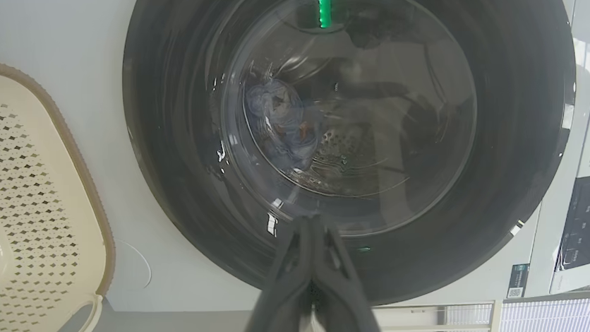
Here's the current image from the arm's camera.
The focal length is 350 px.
Q1. Estimate the camera's range to the spot at 470,252. In m, please. Answer in a sentence.
A1. I'd estimate 0.381 m.

Q2. For my depth test, please say which of the spot at 481,115 and the spot at 209,249 is the farther object. Answer in a sentence.
A2. The spot at 209,249 is further away.

Q3. Depth to the spot at 437,183, please. In m, please. Tell me briefly.
A3. Depth: 0.387 m.

Q4. what depth is the spot at 74,316 at
In m, please. Tell me briefly.
A4. About 0.417 m.

Q5. Camera-to-spot at 212,198 range in m? Answer in a sentence.
A5. I'd say 0.401 m.

Q6. Need depth of the spot at 454,256 from the camera. In m, please. Tell me briefly.
A6. Looks like 0.387 m.

Q7. Estimate the real-world distance between the spot at 437,183 and the spot at 481,115. In m, please. Tell me briefly.
A7. Close to 0.090 m.

